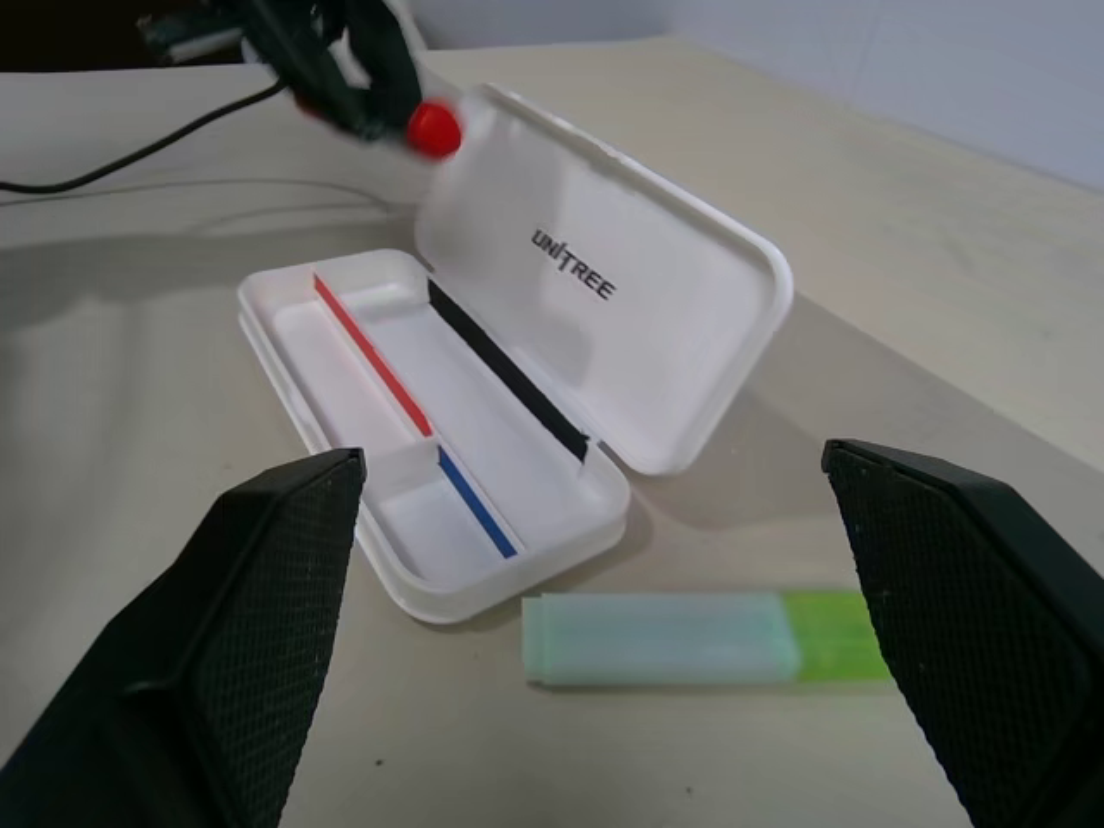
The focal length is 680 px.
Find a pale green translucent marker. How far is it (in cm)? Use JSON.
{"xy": [746, 637], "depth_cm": 18.8}
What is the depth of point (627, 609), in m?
0.19
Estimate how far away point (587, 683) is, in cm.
18.4
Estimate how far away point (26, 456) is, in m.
0.23
